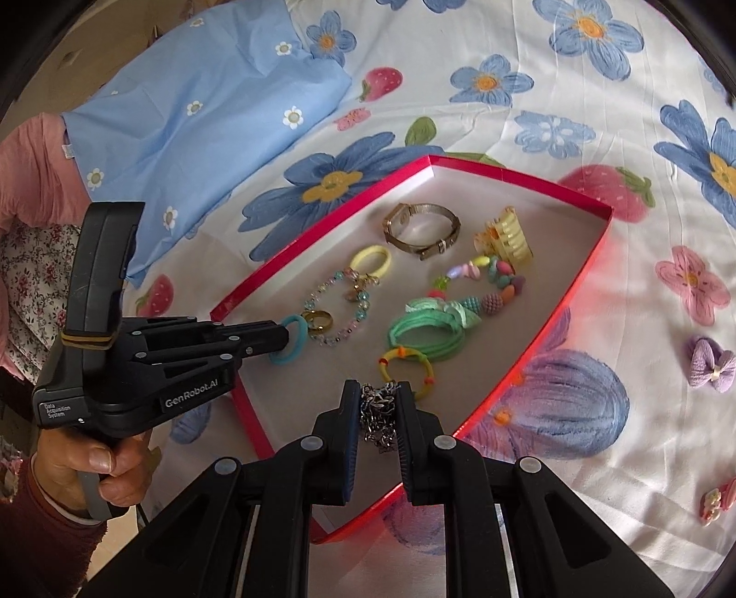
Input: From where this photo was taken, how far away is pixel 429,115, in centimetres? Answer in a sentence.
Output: Pixel 429,115 lies at roughly 36.2 cm from the camera.
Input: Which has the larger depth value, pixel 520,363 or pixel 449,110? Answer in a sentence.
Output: Given pixel 520,363 and pixel 449,110, the farther one from the lens is pixel 449,110.
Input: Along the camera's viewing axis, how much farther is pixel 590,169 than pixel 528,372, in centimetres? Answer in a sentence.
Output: The front-to-back separation from pixel 528,372 back to pixel 590,169 is 8.0 cm.
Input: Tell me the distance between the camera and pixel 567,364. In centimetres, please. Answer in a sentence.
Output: Looking through the camera, pixel 567,364 is about 12.7 cm away.
